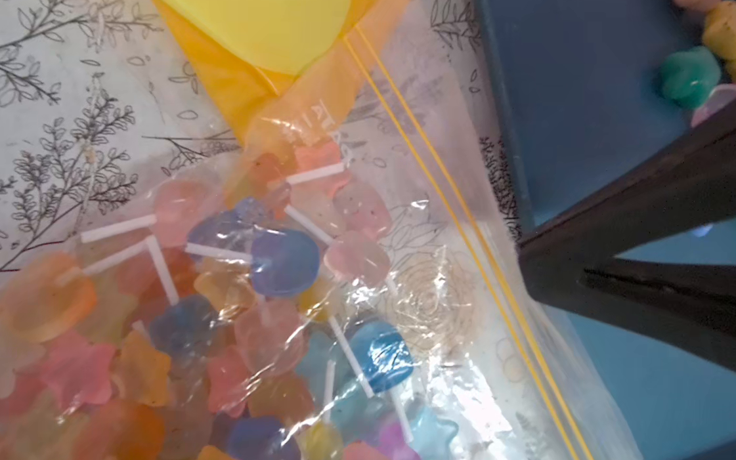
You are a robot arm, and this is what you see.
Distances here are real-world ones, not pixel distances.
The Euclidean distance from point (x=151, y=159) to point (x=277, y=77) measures 5.0 cm.
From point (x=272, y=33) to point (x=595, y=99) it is 13.2 cm.
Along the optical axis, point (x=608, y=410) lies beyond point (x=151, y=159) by 2.9 cm.
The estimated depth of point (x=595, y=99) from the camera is 18.6 cm.
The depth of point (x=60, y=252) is 12.9 cm.
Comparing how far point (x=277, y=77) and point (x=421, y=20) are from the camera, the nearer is point (x=277, y=77).
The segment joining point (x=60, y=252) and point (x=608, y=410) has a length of 20.3 cm.
